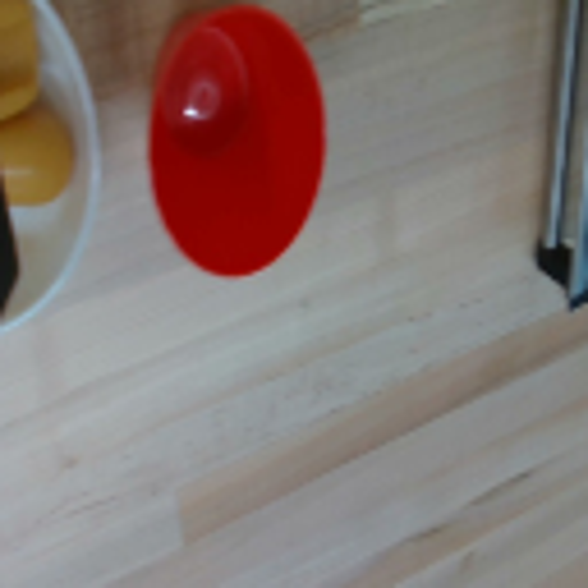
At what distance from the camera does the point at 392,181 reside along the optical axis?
35.8cm

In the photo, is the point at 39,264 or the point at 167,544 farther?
the point at 167,544

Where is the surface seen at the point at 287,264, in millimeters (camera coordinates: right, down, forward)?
(-5, -13, 350)

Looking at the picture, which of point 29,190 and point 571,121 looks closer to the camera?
point 29,190

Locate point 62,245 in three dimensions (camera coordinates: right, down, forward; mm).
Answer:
(-112, -17, 276)

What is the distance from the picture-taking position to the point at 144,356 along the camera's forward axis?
33.5cm

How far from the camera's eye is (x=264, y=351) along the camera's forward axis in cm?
36.2

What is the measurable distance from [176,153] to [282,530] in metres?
0.222

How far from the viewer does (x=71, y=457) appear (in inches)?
13.28

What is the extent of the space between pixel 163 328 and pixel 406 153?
17.0cm

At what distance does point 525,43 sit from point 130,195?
25.4cm

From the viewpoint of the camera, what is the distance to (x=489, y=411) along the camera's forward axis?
17.67 inches

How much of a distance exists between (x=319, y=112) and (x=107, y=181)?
11.7 centimetres

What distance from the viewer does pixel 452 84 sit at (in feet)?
1.158

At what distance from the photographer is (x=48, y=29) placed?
0.255m

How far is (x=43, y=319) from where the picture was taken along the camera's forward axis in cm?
30.9

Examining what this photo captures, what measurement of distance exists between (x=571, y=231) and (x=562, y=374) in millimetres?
98

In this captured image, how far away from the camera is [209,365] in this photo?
351 mm

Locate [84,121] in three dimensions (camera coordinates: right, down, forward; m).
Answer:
(-0.097, -0.059, 0.265)

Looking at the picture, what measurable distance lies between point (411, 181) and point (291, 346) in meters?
0.110

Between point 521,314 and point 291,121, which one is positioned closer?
point 291,121
